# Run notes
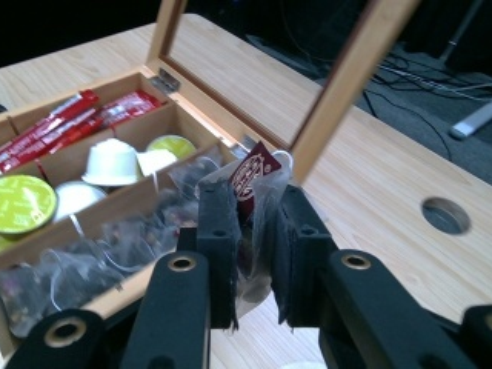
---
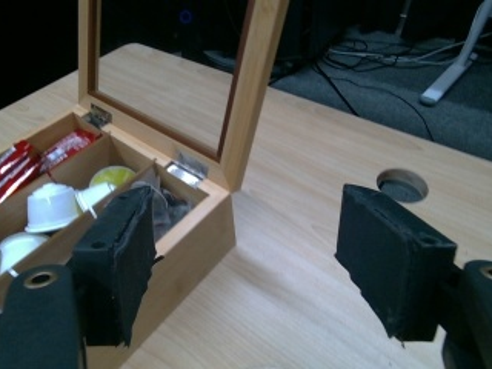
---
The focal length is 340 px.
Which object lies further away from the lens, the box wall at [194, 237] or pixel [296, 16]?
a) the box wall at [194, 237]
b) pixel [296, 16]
b
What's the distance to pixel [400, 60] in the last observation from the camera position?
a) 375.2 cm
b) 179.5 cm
b
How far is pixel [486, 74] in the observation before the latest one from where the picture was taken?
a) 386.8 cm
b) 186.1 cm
b
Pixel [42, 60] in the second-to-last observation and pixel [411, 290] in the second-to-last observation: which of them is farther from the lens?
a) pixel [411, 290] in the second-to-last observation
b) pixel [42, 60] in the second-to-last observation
b
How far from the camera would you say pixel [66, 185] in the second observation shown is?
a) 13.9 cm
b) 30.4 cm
b
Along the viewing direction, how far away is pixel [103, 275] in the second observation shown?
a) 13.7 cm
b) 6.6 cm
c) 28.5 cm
b
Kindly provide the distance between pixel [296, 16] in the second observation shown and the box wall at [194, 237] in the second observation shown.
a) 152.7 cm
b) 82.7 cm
a
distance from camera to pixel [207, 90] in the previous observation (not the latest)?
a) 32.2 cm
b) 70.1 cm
a
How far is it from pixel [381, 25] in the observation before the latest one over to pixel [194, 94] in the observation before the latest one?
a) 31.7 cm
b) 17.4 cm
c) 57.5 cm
b
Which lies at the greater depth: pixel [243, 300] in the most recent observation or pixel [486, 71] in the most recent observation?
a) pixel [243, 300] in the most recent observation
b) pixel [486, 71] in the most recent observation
b
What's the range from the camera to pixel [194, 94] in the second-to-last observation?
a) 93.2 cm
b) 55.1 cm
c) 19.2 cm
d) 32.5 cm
d
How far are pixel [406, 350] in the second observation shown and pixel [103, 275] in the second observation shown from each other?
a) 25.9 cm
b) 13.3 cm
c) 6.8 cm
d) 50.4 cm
a
